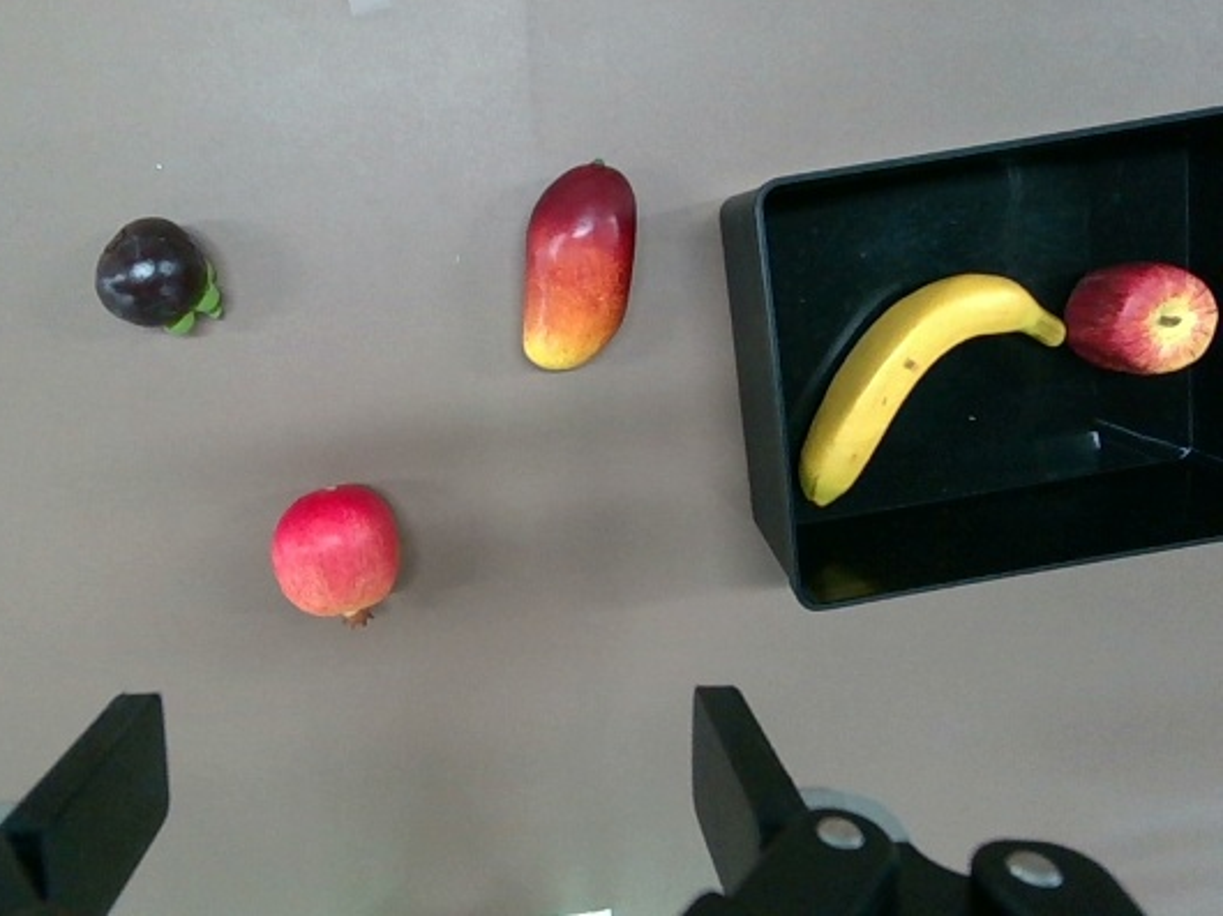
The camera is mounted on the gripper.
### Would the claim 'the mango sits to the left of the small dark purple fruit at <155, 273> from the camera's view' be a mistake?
Yes

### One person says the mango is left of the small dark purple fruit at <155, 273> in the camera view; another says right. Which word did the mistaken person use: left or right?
Left

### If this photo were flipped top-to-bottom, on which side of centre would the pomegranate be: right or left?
Left

